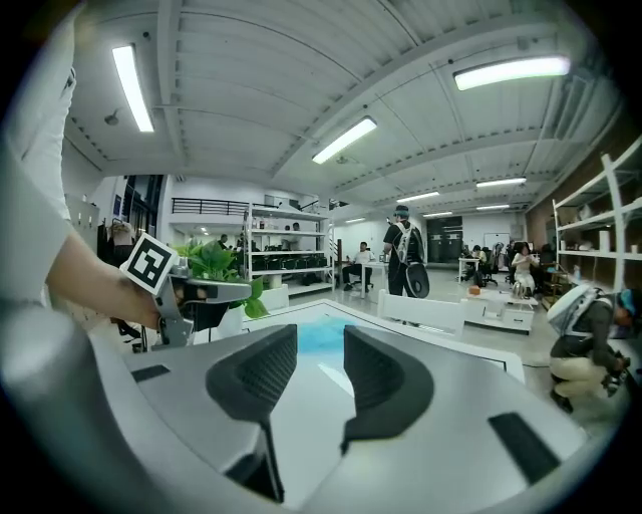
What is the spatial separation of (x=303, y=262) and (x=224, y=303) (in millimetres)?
3143

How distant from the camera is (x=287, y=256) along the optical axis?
3.42m

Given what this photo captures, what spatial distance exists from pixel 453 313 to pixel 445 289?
12.572ft

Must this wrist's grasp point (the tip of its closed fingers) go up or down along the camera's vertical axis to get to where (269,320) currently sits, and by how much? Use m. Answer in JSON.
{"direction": "down", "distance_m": 0.203}

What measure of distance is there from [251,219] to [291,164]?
4.882 feet

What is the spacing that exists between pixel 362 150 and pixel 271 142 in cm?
164.7

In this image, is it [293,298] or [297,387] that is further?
[293,298]

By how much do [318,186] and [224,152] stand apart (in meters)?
2.52

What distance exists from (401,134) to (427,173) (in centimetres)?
163.0

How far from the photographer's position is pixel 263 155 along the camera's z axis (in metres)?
2.55

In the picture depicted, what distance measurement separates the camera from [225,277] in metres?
0.41

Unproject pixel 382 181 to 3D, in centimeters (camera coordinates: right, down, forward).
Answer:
(158.8, -191.6, 361.5)

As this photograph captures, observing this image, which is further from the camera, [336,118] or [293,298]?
[293,298]

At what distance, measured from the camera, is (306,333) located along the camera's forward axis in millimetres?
400

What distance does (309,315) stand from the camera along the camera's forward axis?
0.59 meters

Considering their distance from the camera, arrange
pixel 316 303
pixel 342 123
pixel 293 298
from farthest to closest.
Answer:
pixel 293 298 > pixel 342 123 > pixel 316 303

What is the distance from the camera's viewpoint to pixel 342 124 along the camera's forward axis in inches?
70.19

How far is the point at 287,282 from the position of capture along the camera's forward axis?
370.9 centimetres

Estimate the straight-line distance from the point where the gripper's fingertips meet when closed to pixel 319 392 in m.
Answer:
0.25

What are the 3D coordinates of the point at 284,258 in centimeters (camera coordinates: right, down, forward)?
(-83.9, 10.4, 326.5)

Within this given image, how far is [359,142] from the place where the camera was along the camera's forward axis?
2218 millimetres

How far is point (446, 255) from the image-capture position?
14.706ft

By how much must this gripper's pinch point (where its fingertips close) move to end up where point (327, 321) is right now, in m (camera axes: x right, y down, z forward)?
(0.022, 0.157, 0.337)

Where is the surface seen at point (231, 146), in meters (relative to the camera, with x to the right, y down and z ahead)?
(-1.629, -1.924, 2.118)

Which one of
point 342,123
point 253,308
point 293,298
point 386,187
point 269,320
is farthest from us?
point 386,187

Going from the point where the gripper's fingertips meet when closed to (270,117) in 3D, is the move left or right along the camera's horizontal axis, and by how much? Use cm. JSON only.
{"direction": "left", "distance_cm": 72.7}

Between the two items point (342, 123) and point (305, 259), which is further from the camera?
point (305, 259)
